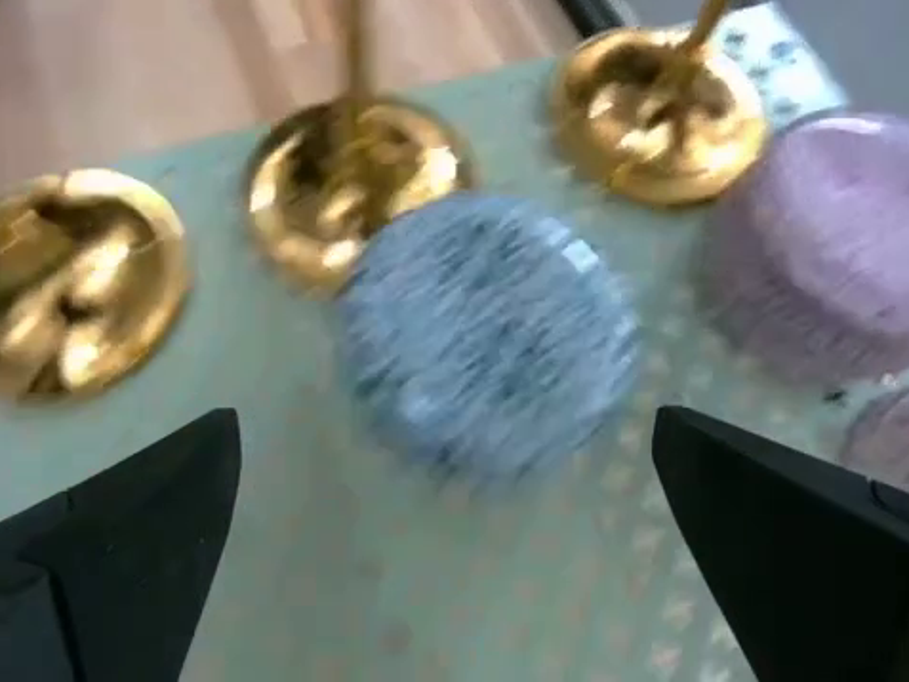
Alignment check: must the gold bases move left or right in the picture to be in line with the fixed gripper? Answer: right
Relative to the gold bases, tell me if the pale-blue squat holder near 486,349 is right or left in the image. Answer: right
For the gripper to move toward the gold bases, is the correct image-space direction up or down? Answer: up
